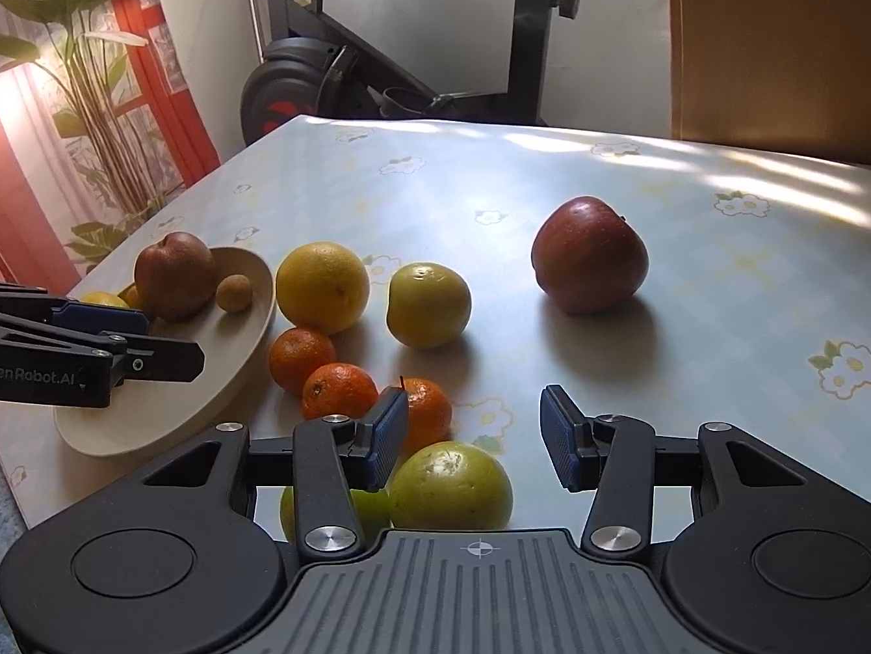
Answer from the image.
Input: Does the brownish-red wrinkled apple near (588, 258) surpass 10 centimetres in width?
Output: No.
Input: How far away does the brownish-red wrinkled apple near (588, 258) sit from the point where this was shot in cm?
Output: 23.8
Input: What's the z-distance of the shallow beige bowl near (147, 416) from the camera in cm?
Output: 25.3
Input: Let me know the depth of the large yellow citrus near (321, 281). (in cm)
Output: 26.3
